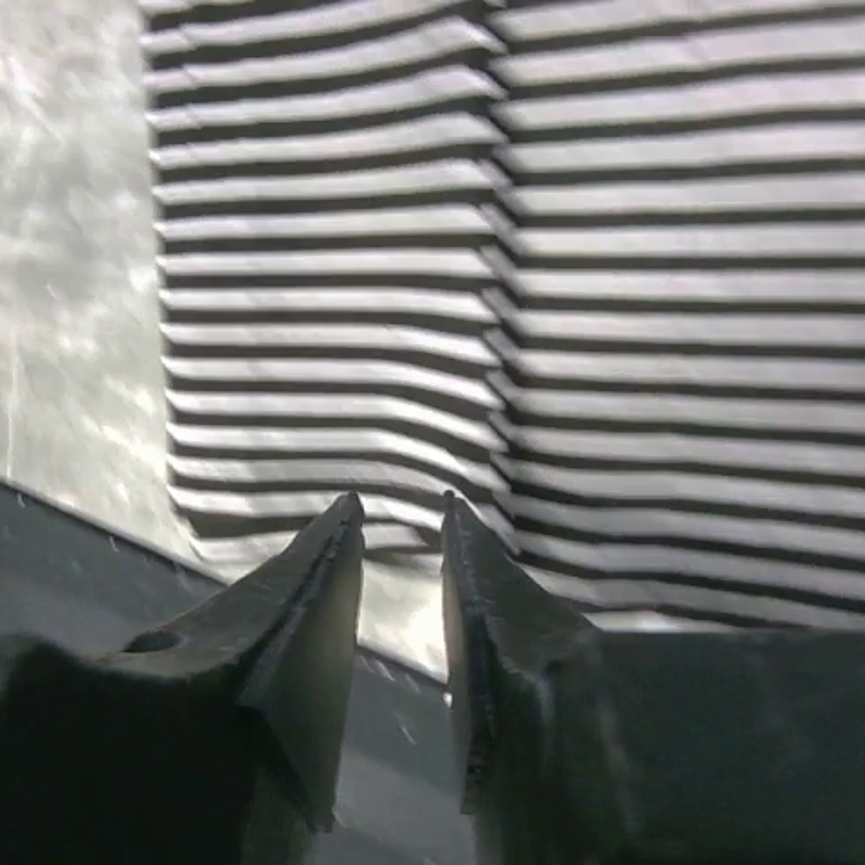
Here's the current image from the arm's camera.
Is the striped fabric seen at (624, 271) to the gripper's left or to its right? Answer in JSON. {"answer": "right"}
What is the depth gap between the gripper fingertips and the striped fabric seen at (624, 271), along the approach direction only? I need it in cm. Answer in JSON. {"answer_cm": 5.5}
